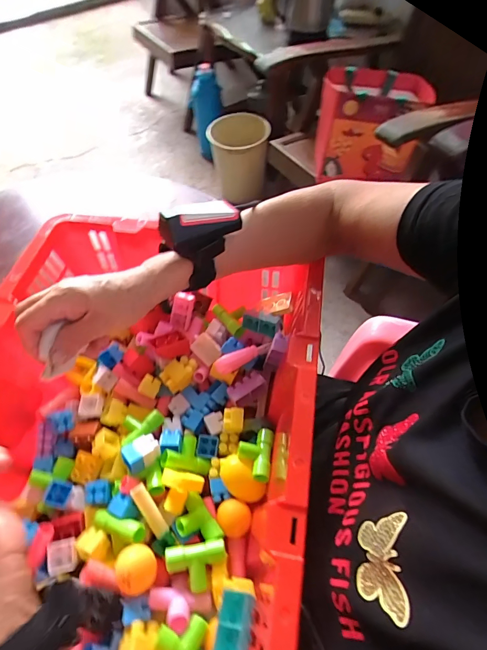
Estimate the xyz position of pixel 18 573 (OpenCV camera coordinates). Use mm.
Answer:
(-119, 131, 198)

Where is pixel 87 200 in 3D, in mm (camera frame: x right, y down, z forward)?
(-716, -572, 1719)

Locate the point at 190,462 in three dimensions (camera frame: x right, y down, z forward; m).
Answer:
(-0.061, 0.160, 0.436)

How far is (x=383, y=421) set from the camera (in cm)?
29.3

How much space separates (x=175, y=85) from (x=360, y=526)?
207.0 cm

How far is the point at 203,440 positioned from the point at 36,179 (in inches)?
62.91

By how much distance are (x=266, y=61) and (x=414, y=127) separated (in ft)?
1.480

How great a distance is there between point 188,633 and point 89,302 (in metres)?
0.298

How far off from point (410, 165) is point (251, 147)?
524 millimetres

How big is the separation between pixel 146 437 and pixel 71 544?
12.5 cm

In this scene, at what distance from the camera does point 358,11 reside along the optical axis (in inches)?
46.78

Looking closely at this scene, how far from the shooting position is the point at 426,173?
3.165 ft

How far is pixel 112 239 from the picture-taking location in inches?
19.19

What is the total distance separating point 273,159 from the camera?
1.184 m

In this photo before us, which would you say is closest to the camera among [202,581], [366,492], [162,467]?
[366,492]

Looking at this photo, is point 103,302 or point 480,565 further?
point 103,302

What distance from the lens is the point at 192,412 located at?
0.462 metres

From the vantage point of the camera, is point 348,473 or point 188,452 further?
point 188,452

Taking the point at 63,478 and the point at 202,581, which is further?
the point at 63,478

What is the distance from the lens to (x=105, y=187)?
1.690 m

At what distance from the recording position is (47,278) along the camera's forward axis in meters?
0.461

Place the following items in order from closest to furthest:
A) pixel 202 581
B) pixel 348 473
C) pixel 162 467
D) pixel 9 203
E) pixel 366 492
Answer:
pixel 366 492 → pixel 348 473 → pixel 202 581 → pixel 162 467 → pixel 9 203

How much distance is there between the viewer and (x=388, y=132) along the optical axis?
2.564ft
